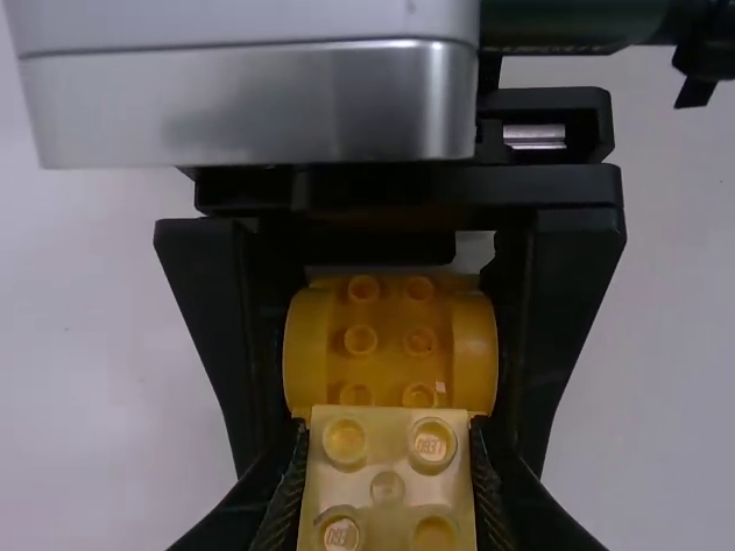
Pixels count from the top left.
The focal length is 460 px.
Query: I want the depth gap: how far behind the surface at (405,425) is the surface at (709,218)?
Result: 8.4 centimetres
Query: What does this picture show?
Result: It shows a black and silver gripper over a plain pale surface, with a pale yellow LEGO brick between its fingers and a rounded orange-yellow piece with studs visible further up between them.
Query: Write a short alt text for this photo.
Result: Close-up of a black gripper with a pale yellow toy brick at its fingertips and an orange-yellow studded piece behind it.
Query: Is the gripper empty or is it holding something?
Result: It appears to be holding a pale yellow studded brick between its black fingers.
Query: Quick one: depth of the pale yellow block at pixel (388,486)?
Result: 8.3 centimetres
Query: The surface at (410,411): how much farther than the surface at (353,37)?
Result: 5.0 centimetres
